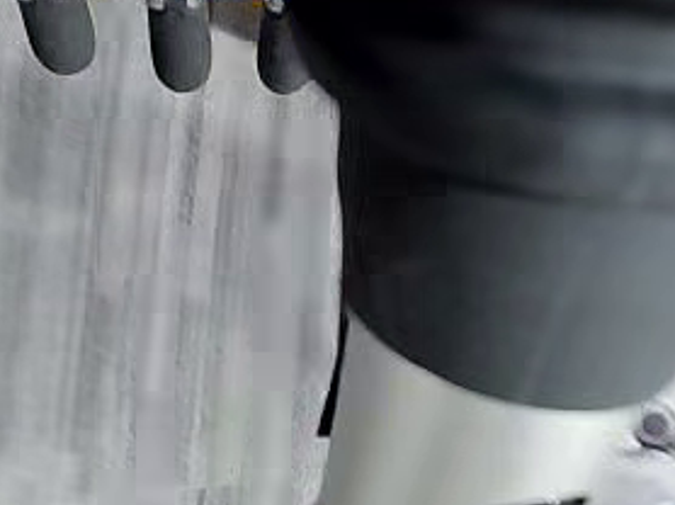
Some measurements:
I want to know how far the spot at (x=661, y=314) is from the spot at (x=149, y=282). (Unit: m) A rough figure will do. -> ~0.67 metres.
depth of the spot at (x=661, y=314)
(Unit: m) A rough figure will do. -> ~0.07 metres.
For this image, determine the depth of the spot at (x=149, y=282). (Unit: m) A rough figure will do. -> ~0.71 metres.
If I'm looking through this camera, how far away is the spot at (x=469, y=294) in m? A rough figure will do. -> ~0.07 metres.
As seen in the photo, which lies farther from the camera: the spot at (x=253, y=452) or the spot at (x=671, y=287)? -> The spot at (x=253, y=452).
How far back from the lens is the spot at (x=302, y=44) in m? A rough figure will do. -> ~0.07 metres.
